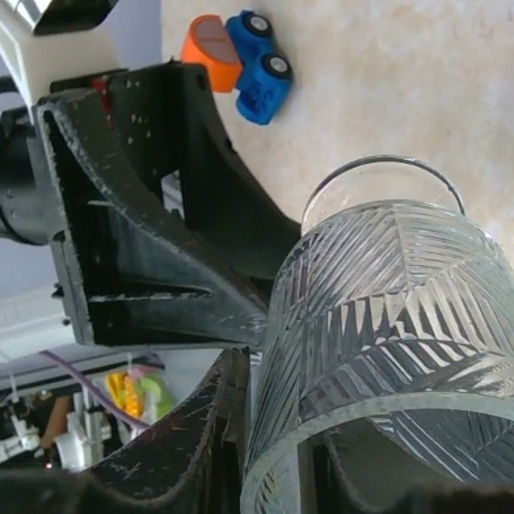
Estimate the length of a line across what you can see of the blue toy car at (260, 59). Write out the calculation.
True span ≈ 9.6 cm
Edge pixels: (254, 13), (269, 121)
Apparent span = √((269 − 254)² + (121 − 13)²) = 109 px
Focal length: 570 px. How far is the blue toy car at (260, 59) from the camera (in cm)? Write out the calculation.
Distance from the camera = focal length × true span ÷ apparent span = 570 × 9.6 ÷ 109 = 50.2 cm
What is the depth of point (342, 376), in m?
0.095
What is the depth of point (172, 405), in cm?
89.9
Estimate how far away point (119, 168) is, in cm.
19.8
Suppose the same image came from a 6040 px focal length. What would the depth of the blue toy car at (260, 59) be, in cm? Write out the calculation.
Distance from the camera = focal length × true span ÷ apparent span = 6040 × 9.6 ÷ 109 = 532.0 cm
